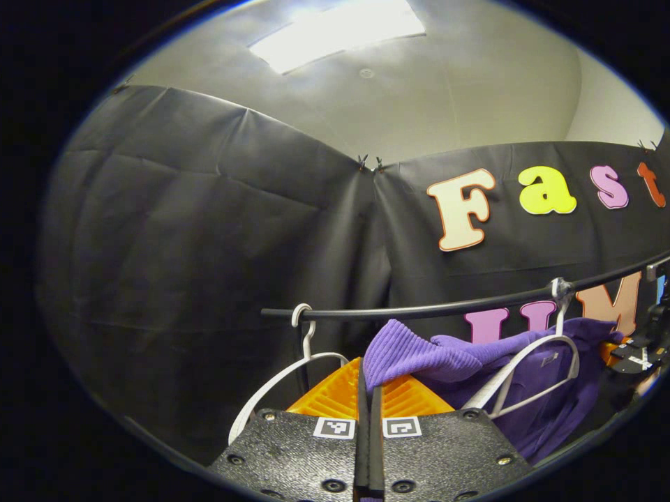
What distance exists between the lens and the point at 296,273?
0.567 metres

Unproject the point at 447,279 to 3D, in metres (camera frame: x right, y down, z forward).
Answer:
(0.366, 0.109, 0.657)

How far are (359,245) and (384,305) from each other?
0.259 metres

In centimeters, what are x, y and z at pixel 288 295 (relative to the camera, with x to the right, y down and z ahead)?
(-11.6, 12.3, 52.8)

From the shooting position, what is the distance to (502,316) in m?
0.501

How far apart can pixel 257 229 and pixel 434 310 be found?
0.435 m

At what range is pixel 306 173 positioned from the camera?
0.682 metres

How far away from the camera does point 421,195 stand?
0.825m

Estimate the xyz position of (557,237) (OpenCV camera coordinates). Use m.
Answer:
(0.676, -0.054, 0.429)

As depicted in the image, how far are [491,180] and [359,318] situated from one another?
0.759 metres

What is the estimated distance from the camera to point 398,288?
0.771m

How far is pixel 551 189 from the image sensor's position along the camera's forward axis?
1.510 ft

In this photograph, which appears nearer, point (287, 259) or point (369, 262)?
point (287, 259)

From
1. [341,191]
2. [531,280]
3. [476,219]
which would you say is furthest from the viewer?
[341,191]

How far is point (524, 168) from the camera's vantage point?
0.548 m

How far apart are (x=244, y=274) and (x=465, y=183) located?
2.637 ft

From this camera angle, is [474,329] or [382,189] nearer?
[474,329]

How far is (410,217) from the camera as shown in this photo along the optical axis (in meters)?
0.832

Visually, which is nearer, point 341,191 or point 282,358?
point 282,358

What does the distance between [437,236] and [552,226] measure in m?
0.421

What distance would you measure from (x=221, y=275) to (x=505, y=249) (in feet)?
2.549

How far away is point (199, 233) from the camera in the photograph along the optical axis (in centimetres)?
39.9

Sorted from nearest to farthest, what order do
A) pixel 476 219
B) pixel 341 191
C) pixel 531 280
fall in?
pixel 531 280, pixel 476 219, pixel 341 191
